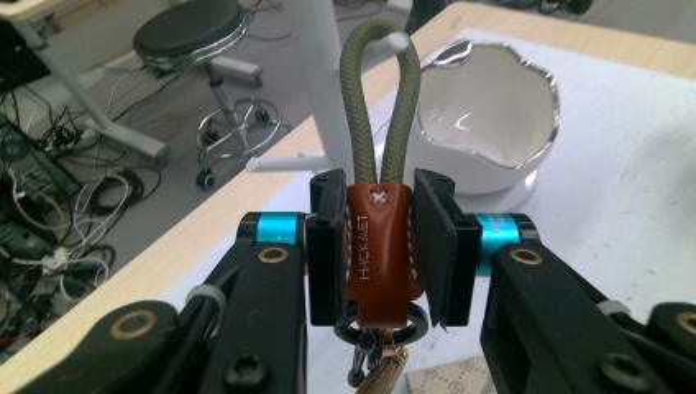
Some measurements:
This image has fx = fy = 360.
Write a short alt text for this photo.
A black robotic gripper holds a brown keychain with a green cord loop above a table with a white bowl on it.
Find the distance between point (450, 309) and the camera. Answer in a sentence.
Point (450, 309) is at a depth of 83 millimetres.
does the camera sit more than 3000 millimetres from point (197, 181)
Nope.
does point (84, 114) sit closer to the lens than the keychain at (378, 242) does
Nope.
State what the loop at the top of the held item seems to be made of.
It seems to be made of thick woven or braided cord.
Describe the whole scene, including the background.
In the foreground, two black gripper jaws with bright blue parts pinch a keychain next to a white stand. A white bowl with a wavy silver rim sits behind it on a light wooden table with a white covering. On the left, a round wheeled stool stands on a grey floor near a tangle of cables.
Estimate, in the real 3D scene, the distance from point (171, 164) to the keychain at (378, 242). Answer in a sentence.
A straight line from point (171, 164) to the keychain at (378, 242) would be 1447 millimetres long.
